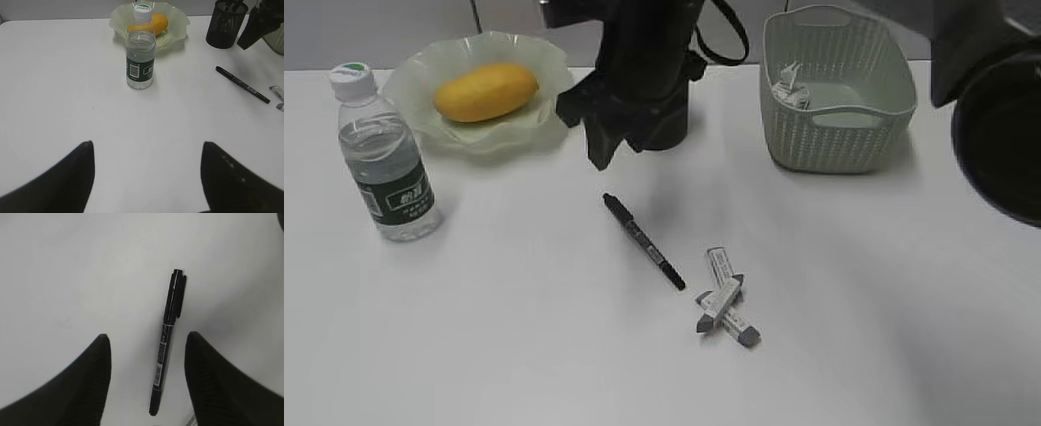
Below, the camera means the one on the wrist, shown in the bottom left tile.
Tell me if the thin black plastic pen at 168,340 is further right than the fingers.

yes

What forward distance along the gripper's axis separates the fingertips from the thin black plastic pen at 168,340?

approximately 0.076 m

